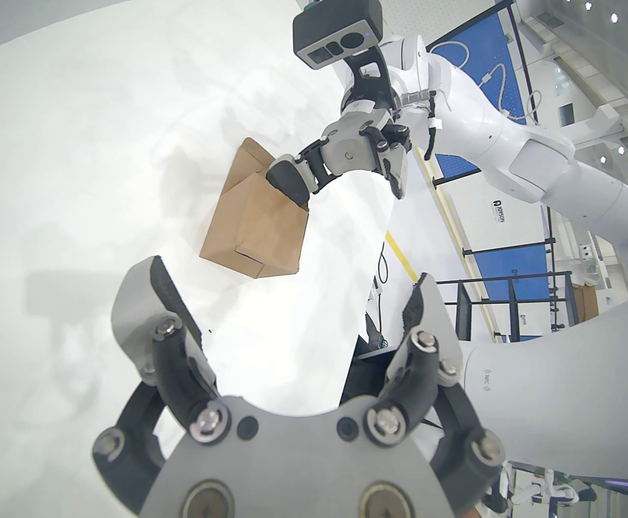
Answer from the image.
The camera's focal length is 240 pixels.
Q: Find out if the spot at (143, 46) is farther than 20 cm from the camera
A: Yes.
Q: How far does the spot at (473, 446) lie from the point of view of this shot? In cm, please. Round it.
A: Approx. 6 cm.
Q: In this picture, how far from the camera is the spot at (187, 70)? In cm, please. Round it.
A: Approx. 27 cm.
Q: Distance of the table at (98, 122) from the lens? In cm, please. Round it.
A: Approx. 20 cm.
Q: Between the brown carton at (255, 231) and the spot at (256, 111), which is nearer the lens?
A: The brown carton at (255, 231).
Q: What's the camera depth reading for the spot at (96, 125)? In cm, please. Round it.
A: Approx. 20 cm.
